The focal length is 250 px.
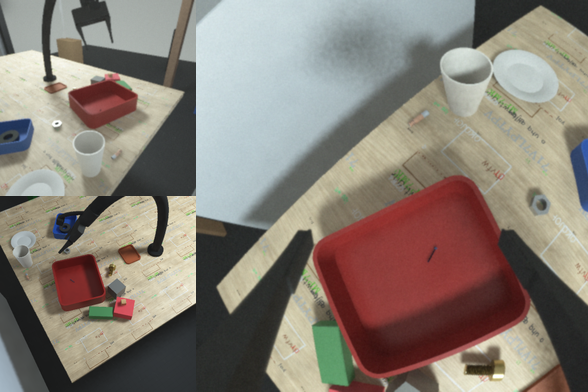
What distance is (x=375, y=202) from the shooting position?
0.424 metres

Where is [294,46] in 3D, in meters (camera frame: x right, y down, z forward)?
(-0.211, -0.327, 0.437)

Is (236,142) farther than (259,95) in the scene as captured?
Yes

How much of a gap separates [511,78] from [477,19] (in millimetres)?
1788

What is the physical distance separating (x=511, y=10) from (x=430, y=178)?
2.269 metres

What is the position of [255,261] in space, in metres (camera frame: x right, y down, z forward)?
(-0.282, 0.137, 0.444)

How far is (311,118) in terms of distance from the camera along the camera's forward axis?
0.651 metres

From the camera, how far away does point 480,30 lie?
1.584 meters

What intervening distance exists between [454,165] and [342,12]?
0.426 metres

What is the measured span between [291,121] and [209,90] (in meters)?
0.259

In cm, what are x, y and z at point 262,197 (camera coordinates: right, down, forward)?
(-43.6, 0.4, 74.4)

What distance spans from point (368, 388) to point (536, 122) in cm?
57.1

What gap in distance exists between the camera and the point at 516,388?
0.298m

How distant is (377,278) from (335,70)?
0.516 metres

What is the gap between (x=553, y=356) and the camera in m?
0.298

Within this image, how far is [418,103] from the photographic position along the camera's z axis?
17.79 inches

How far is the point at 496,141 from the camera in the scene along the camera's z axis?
1.333 feet

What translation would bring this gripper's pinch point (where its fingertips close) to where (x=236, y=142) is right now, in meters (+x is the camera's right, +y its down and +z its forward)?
(-0.395, -0.153, 0.410)

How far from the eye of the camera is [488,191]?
390 mm

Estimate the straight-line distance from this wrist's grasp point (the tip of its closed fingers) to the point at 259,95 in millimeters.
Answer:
540

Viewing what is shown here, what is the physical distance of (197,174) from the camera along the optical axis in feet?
1.583
